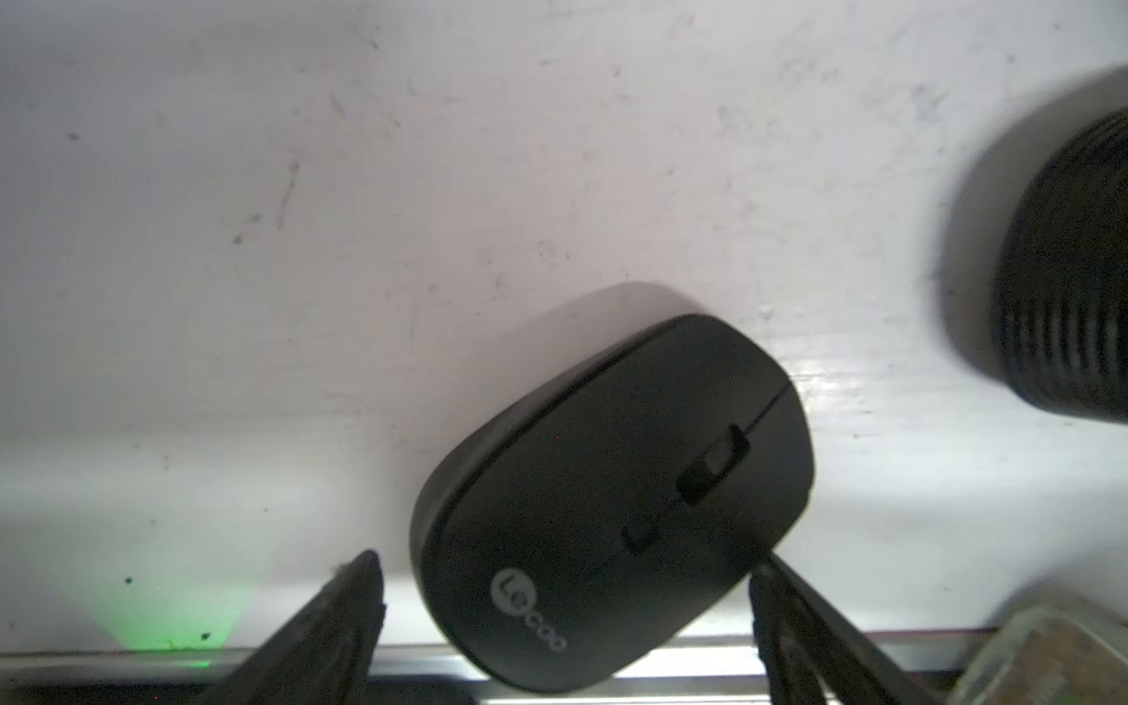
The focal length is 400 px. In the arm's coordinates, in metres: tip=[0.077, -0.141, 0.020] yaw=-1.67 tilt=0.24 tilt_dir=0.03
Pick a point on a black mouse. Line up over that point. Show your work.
Black mouse: pixel (608, 505)
Where the gripper would land: (561, 568)
Offset right in the image ≈ 0.010 m
Offset up in the image ≈ 0.023 m
Image right, in the arm's axes = (cos(yaw), sin(yaw)) = (cos(-1.67), sin(-1.67)) = (-0.099, -0.995)
Image up, in the arm's axes = (-sin(yaw), cos(yaw)) = (0.995, -0.099)
Move = offset right × image right + offset up × image up = 0.010 × (-0.099, -0.995) + 0.023 × (0.995, -0.099) = (0.022, -0.012) m
Goal = tip + move = (0.077, -0.141) + (0.022, -0.012) = (0.099, -0.153) m
Length of the move = √(0.022² + (-0.012)²) = 0.025 m
Already lined up (within 0.02 m)? 0.025 ≥ 0.02, so no
